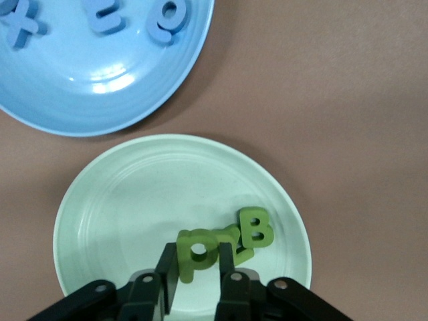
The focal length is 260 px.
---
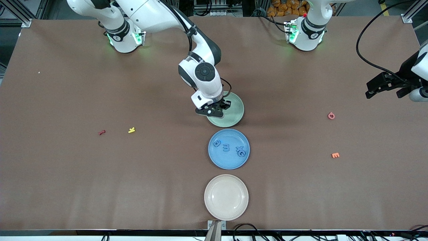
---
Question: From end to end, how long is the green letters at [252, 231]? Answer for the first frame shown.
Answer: about 3.3 centimeters

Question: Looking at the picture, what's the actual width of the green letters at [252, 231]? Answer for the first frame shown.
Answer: about 2.2 centimeters

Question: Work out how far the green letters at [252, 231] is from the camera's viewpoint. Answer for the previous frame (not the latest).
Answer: about 19.6 centimeters

